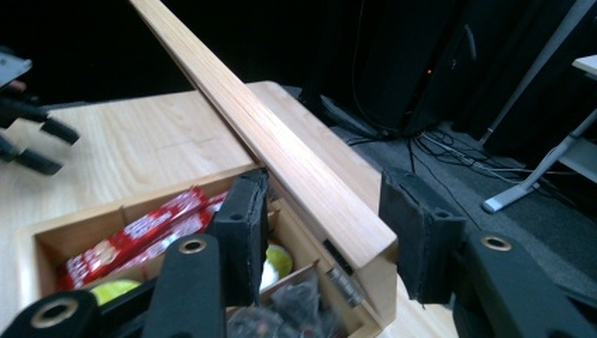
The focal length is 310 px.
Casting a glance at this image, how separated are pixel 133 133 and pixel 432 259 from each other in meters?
0.516

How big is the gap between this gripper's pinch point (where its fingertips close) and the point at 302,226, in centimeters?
20.2

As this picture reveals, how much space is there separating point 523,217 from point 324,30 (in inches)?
53.45

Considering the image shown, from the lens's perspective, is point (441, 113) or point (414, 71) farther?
point (441, 113)

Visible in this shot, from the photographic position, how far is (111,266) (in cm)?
27.0

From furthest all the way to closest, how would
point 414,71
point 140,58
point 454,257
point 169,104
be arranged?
point 414,71 → point 140,58 → point 169,104 → point 454,257

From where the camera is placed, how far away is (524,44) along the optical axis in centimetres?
168.4

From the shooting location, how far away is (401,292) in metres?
0.366

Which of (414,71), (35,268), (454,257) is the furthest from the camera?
(414,71)

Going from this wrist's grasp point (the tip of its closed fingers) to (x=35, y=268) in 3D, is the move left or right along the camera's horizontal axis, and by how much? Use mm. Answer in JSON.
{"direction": "left", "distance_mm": 213}

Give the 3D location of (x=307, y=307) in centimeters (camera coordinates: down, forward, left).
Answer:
(11.8, 26.0, -0.8)

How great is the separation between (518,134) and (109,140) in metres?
2.087

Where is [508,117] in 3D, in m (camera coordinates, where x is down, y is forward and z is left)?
(-0.304, 1.796, -1.247)

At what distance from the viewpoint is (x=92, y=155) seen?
43.5cm

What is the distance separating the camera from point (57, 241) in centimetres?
27.3

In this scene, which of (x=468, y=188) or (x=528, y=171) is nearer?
(x=468, y=188)

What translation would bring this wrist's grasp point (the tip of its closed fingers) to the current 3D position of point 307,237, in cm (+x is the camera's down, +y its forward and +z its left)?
(6.1, 19.0, -0.1)

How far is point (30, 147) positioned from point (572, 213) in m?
2.226

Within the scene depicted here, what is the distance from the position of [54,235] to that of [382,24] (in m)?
1.474

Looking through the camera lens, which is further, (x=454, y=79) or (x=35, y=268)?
(x=454, y=79)

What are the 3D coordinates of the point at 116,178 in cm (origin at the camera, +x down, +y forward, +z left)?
(1.2, 41.3, 24.7)

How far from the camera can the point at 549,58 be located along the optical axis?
1597 mm

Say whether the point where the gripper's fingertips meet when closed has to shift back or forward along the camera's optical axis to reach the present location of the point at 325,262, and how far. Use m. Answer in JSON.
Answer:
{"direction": "forward", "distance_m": 0.174}

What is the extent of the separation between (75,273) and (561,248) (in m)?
1.850

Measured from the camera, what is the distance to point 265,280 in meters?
0.279

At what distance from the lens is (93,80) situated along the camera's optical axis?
4.157 ft

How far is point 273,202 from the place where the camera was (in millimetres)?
332
